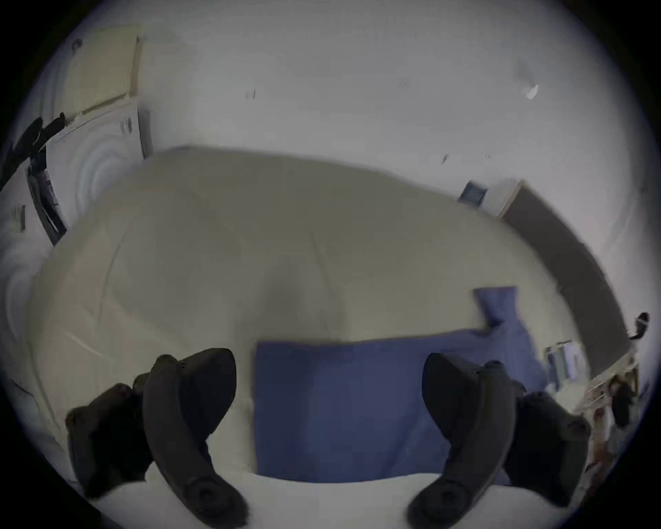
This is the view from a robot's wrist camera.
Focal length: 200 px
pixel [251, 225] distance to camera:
0.35 m
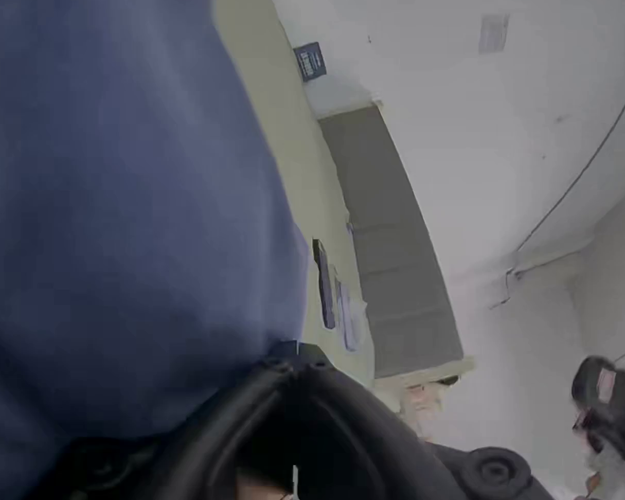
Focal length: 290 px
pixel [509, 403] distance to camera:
3.54 m
